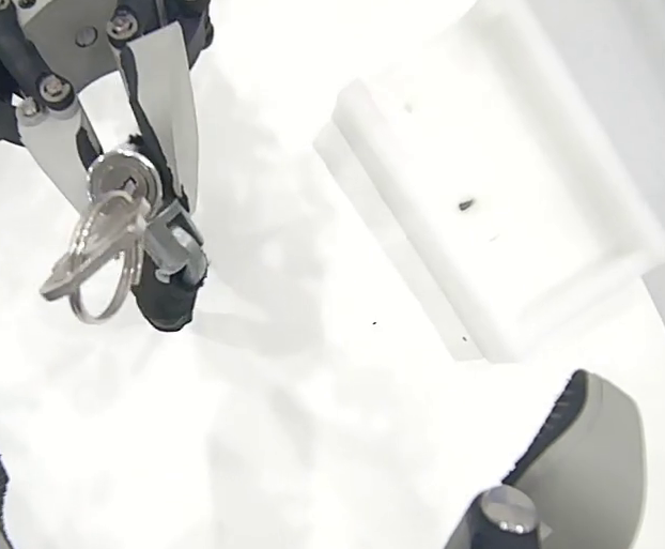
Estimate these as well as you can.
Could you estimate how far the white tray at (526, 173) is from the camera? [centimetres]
47.3 centimetres.
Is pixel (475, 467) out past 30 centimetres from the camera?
Yes.
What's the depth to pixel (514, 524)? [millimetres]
76 millimetres.
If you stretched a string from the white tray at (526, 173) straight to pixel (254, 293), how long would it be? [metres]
0.252 metres.
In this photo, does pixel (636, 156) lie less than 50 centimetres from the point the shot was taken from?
No.
